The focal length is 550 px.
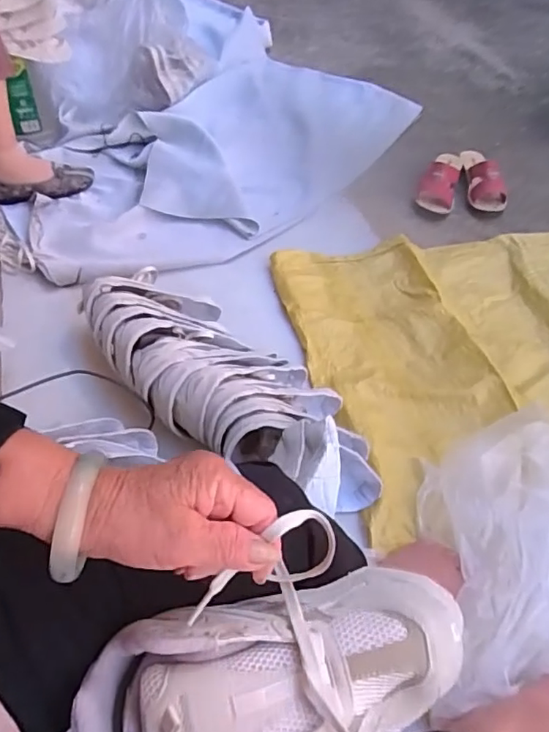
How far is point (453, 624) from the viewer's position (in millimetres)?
353

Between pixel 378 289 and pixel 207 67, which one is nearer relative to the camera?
pixel 378 289

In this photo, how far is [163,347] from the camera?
32.11 inches

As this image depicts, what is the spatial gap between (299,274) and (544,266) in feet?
1.65

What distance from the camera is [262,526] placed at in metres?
0.30

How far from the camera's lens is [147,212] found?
45.89 inches

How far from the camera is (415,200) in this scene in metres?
1.25

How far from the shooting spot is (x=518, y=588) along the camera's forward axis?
2.186ft

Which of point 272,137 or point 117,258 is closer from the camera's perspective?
point 117,258

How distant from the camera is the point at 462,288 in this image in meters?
1.09

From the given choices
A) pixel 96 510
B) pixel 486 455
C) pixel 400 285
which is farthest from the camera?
pixel 400 285

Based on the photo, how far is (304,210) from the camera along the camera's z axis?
4.018ft

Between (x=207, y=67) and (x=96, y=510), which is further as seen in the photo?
(x=207, y=67)

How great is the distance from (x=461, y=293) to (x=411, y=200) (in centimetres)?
30.5

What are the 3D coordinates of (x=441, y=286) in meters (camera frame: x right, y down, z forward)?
(0.328, -0.157, 1.081)

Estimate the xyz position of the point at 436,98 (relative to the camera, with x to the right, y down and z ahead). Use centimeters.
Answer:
(48.9, -81.1, 165.3)

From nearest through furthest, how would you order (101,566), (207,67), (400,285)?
(101,566) < (400,285) < (207,67)

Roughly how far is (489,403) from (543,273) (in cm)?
37.8

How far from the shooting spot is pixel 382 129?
1.47 metres

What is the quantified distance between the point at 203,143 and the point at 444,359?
2.559ft

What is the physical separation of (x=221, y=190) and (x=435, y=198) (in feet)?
1.58

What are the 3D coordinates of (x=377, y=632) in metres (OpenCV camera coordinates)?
(0.062, 0.161, 0.336)

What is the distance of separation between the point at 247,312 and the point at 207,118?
1.941 ft
